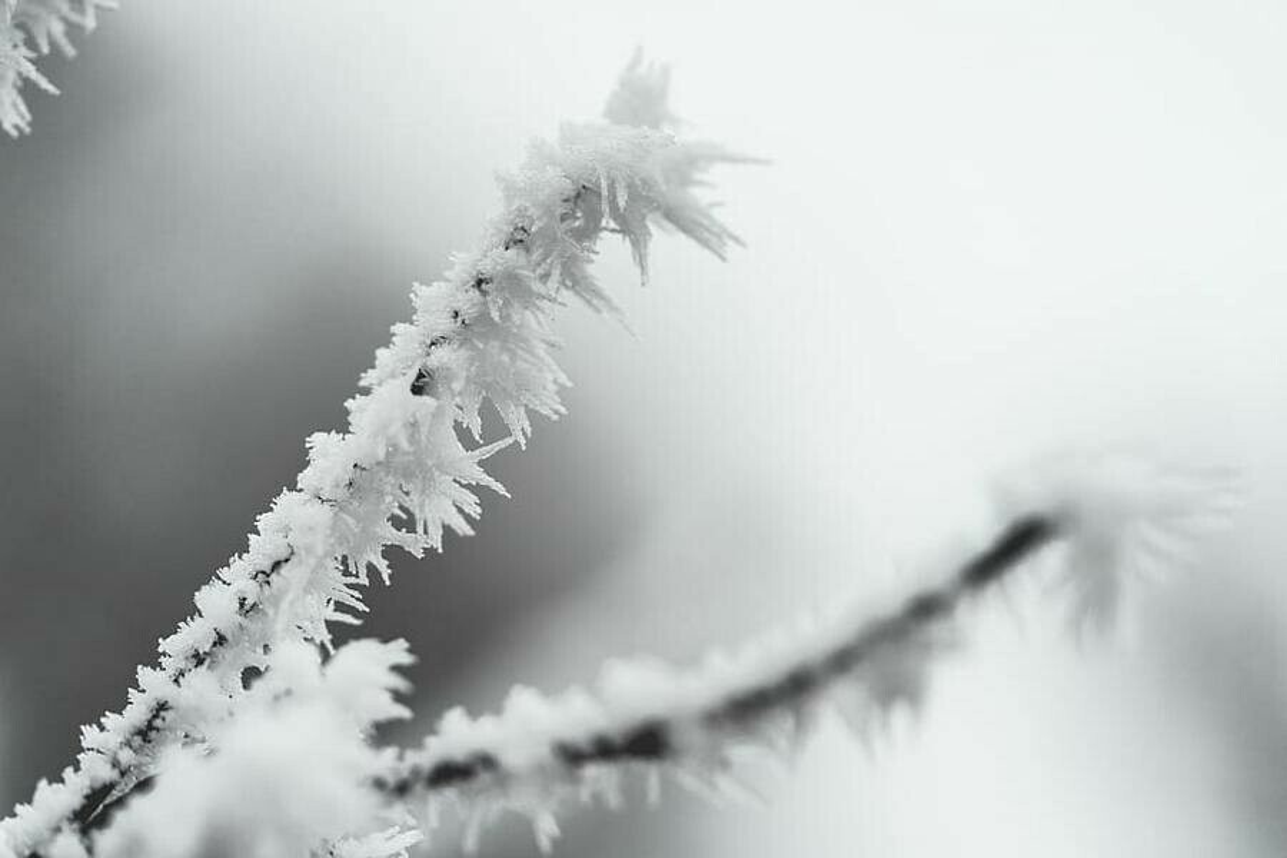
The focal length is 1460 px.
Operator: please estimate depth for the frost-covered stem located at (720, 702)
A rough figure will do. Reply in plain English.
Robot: About 12 centimeters.
